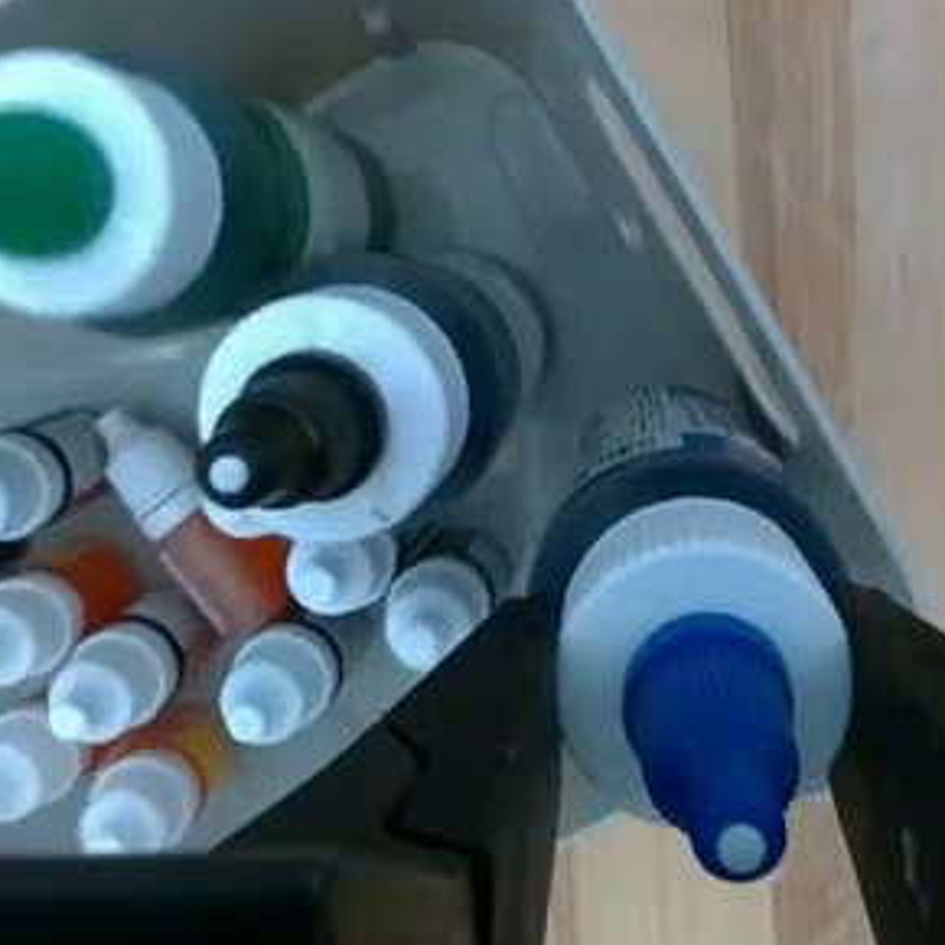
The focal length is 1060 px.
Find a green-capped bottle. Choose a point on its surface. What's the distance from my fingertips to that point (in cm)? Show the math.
Where the fingertips would meet: at (680, 618), depth ≈ 11.0 cm
Green-capped bottle: at (122, 197), depth ≈ 11.5 cm
Ahead = object depth - fingertip depth = 11.5 - 11.0 = 0.5 cm
Right of the fingertips ≈ -6.1 cm
Down from the fingertips ≈ -4.5 cm
Straight-line distance = √(ahead² + right² + down²) = √(0.5² + (-6.1)² + (-4.5)²) = 7.6 cm
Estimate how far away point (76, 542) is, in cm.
19.5
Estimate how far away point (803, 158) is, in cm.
20.2
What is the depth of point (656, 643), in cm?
8.8
